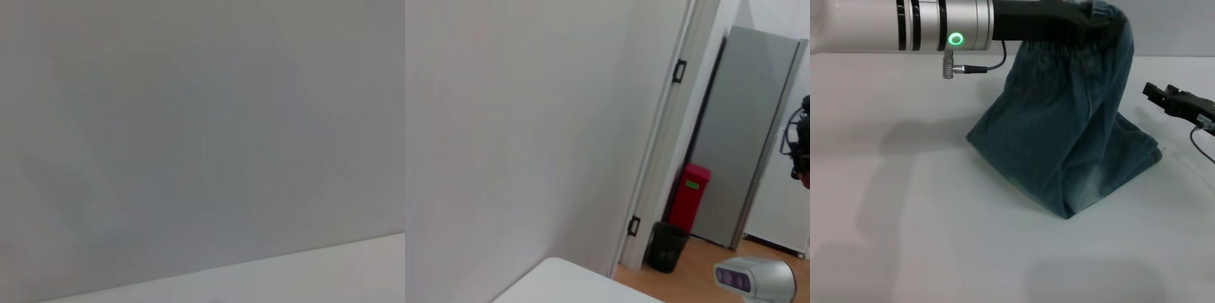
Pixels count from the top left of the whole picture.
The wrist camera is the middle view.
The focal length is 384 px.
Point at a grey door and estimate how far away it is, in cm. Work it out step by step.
Location: (750, 126)
Edges: (697, 235), (766, 33)
Apparent size = sqrt((766 - 697)^2 + (235 - 33)^2) = 213 px
Actual size ≈ 162.4 cm
Depth = focal length * actual size / apparent size = 384 * 162.4 / 213 = 292.8 cm
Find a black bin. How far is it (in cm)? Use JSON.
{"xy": [665, 244], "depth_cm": 248.8}
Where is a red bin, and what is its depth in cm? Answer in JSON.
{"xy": [689, 196], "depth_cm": 283.7}
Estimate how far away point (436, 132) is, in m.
0.352
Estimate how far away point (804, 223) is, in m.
3.417
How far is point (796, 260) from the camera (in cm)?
346.2
